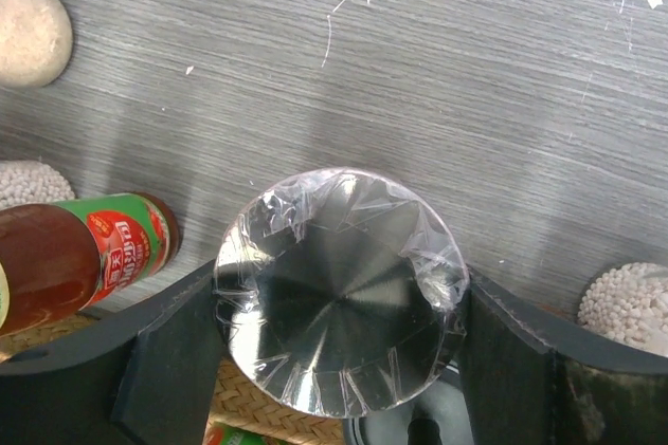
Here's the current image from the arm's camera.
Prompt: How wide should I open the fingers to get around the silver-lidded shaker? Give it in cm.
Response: 6.6 cm

